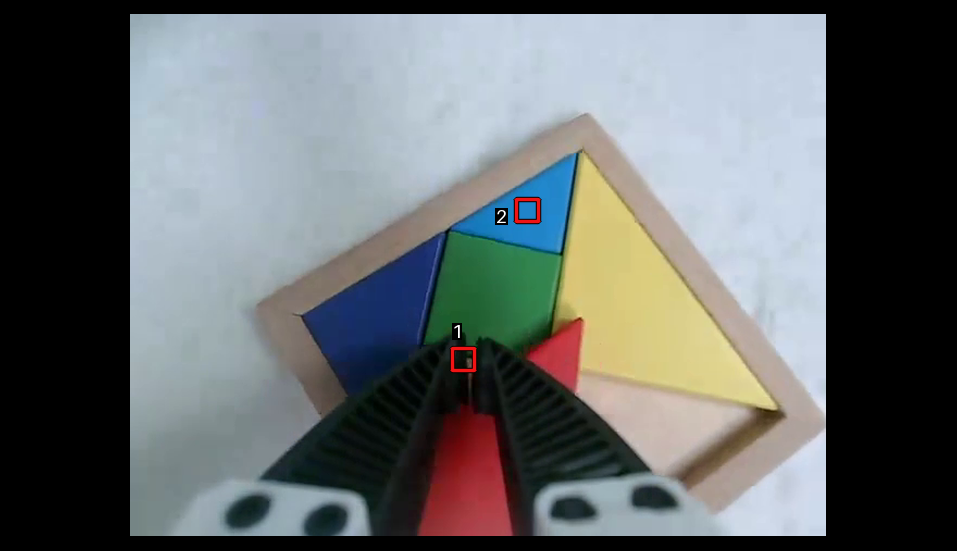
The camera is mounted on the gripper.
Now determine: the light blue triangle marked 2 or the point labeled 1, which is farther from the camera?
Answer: The light blue triangle marked 2 is further away.
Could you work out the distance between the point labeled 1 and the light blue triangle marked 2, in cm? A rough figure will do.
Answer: About 6 cm, straight-line.
